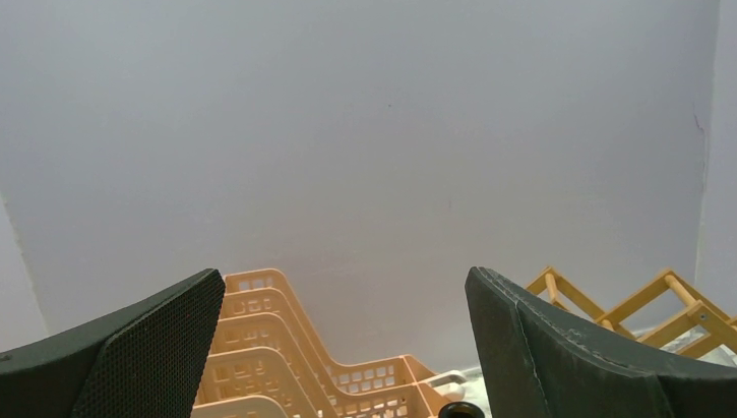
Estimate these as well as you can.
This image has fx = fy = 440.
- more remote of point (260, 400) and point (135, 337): Point (260, 400)
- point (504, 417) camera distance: 0.11 m
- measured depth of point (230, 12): 0.61 m
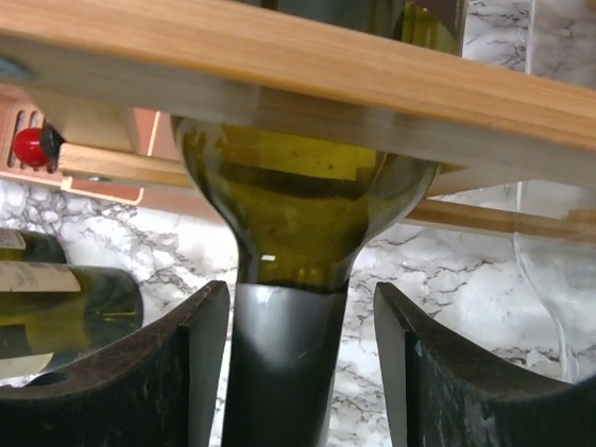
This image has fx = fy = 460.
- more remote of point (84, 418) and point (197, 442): Point (197, 442)
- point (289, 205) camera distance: 0.10 m
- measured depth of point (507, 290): 0.23 m
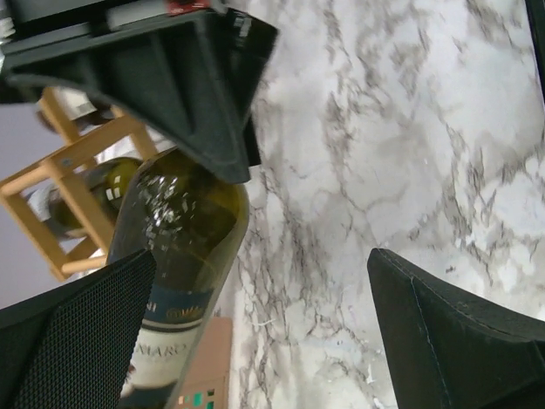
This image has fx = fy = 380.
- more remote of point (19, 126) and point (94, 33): Point (19, 126)
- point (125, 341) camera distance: 0.12 m
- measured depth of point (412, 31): 0.42 m
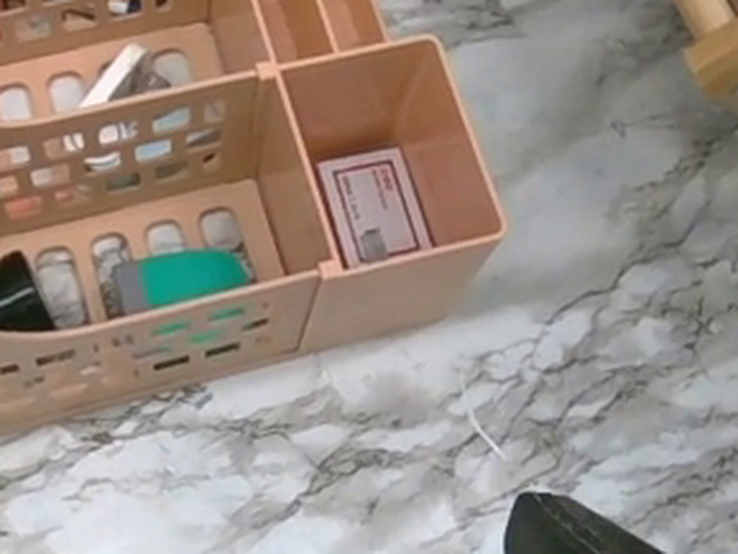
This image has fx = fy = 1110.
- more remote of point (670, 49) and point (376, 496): Point (670, 49)
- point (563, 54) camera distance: 0.54 m
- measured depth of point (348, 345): 0.47 m
